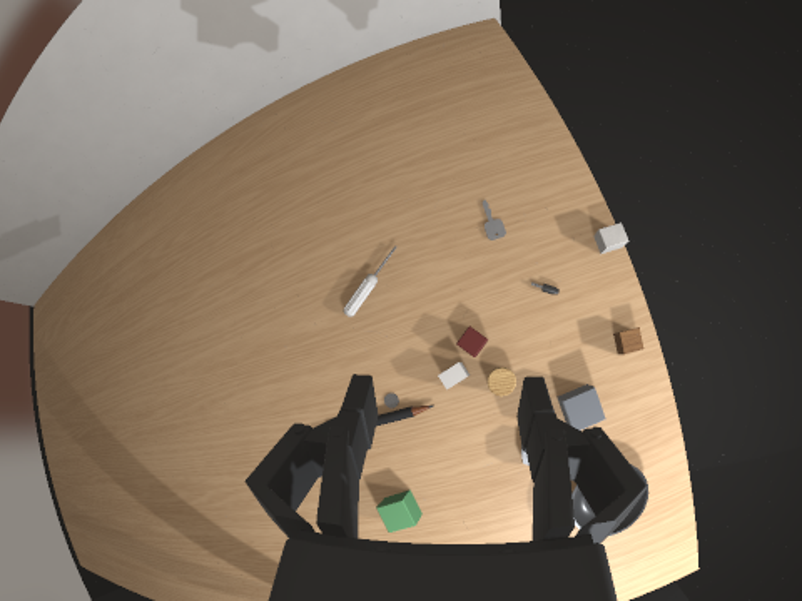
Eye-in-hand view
the marker alignment move from the gripper axis = 6 cm left, 20 cm down.
left or right from the fingertips to the cylinder = Right.
L/R of the cube at pixel [472, 341] w.r.t. gripper = Right.
the coin L/R of the gripper = Left.
distance, fingertips to the plug = 29 cm.
TCP lateral offset to the cube at pixel [582, 408] = 14 cm right.
